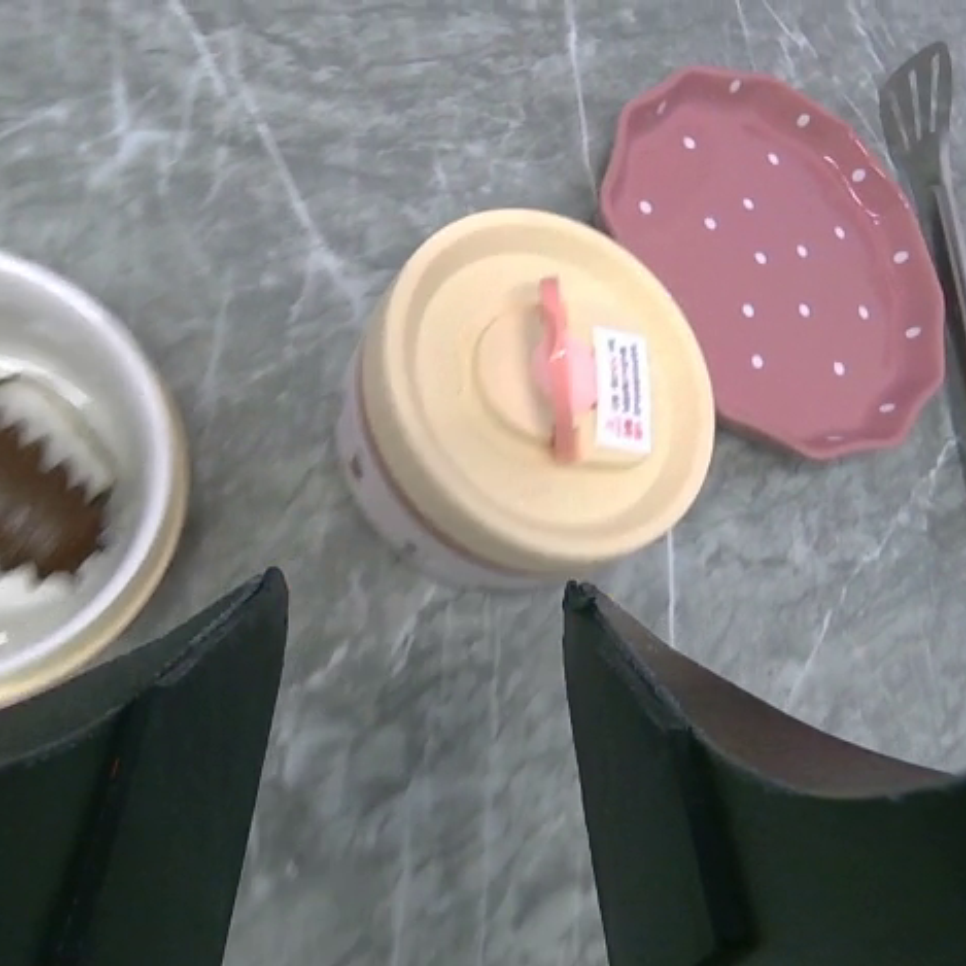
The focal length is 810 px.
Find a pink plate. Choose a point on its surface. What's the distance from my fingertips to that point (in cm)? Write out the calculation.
Where the fingertips would meet: pixel (422, 595), depth ≈ 14.9 cm
Pink plate: pixel (752, 200), depth ≈ 38.5 cm
Ahead = object depth - fingertip depth = 38.5 - 14.9 = 23.6 cm
Right of the fingertips ≈ 14.9 cm
Down from the fingertips ≈ -16.1 cm
Total distance = sqrt(ahead^2 + right^2 + down^2) = sqrt(23.6^2 + 14.9^2 + (-16.1)^2) = 32.2 cm
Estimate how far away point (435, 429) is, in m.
0.23
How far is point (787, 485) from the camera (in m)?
0.36
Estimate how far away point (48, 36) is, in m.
0.28
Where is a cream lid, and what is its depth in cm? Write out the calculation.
Pixel: (460, 351)
Edges: (407, 266), (669, 528)
Size in the image = sqrt((669 - 407)^2 + (528 - 266)^2) = 371 px
Real size ≈ 11.2 cm
Depth = focal length * real size / size in the image = 810 * 11.2 / 371 = 24.5 cm
